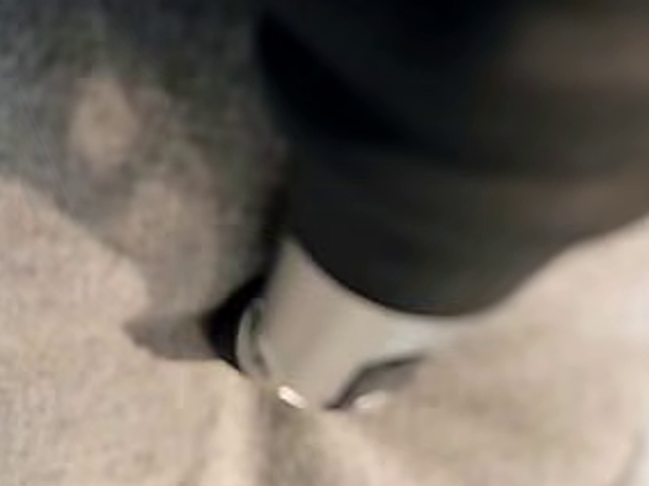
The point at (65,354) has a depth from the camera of 3.7 inches.
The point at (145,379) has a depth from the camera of 3.9 inches.
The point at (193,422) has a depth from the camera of 4.1 inches.
